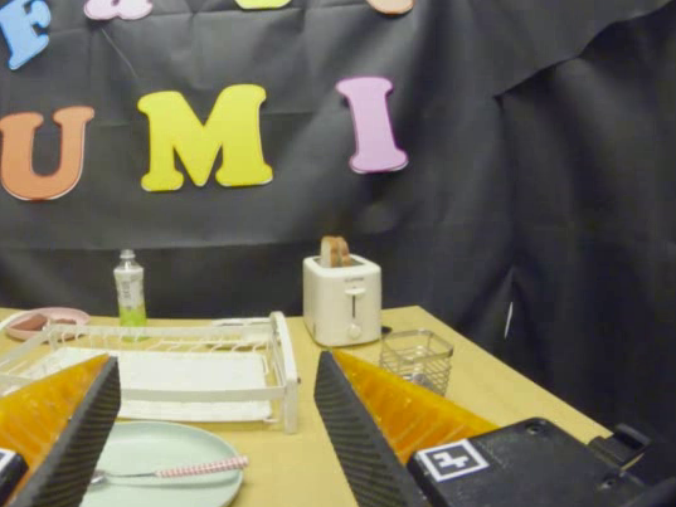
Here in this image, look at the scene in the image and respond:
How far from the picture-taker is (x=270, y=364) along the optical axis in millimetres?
653

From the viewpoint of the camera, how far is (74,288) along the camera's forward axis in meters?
0.931

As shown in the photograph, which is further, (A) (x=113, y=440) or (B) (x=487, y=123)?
(B) (x=487, y=123)

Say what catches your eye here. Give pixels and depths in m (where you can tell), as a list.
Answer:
- white wire dish rack (149, 367)
- pale green plate (175, 493): 0.286 m
- green-capped bottle (129, 289): 0.724 m
- pink dish (42, 320)
- white toaster (343, 300): 0.746 m
- small clear wire basket (417, 359)

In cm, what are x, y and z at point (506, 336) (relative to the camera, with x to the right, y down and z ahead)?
(55.5, 31.1, 119.2)

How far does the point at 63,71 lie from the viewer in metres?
0.849

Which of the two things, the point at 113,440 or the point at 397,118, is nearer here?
the point at 113,440

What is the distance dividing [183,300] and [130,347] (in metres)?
0.332

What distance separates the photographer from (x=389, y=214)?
113.1cm

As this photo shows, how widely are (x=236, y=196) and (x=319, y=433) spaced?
774mm

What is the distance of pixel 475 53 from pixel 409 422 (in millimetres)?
1361

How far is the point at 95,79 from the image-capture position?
0.884 m

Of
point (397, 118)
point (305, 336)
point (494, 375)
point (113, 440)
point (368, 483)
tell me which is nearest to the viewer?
point (368, 483)

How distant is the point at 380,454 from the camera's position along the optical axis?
0.296 feet

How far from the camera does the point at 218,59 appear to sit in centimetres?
97.6

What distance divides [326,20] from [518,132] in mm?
691

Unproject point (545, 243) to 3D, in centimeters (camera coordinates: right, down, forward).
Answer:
(58.8, -0.9, 101.9)

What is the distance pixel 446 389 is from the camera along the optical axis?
0.503 m
